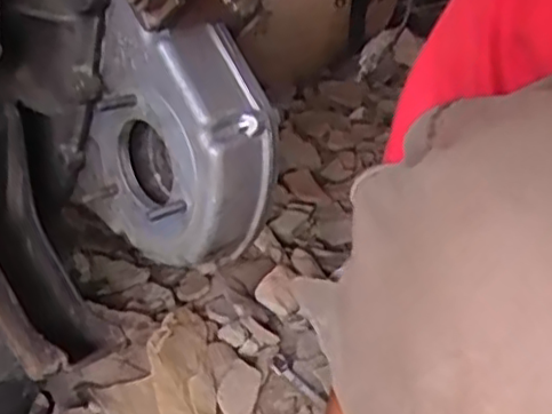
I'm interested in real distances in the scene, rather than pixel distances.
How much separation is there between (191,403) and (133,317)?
0.11m

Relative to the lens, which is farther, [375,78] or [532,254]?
[375,78]

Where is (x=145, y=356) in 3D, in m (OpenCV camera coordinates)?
(-0.125, 0.143, 0.689)

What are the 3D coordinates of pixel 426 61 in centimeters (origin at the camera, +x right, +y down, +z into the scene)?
(6.9, -6.7, 33.6)

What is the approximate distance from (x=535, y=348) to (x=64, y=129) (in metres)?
0.47

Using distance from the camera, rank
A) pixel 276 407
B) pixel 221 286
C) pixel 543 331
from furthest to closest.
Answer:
pixel 221 286 → pixel 276 407 → pixel 543 331

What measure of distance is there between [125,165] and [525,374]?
448 millimetres

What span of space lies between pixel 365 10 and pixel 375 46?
0.265 feet

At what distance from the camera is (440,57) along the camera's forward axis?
324 mm

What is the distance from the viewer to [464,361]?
0.503 feet

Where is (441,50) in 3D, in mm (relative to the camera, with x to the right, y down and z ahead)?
(73, -69, 323)

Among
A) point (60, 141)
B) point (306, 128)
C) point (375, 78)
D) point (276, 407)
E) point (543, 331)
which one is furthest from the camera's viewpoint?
point (375, 78)

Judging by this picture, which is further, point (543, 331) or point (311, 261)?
point (311, 261)

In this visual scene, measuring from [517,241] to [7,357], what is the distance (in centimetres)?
50.4

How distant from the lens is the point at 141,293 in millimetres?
767

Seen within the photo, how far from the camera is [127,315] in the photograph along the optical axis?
71.7 centimetres

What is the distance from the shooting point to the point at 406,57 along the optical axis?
1.25 m

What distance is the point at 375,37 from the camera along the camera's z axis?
1178 millimetres

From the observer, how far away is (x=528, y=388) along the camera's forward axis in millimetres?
145

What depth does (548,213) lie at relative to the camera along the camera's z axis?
0.15 m

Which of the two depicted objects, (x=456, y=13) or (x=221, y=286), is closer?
(x=456, y=13)

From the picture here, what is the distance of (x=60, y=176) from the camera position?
585 millimetres

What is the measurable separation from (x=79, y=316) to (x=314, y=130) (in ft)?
2.00
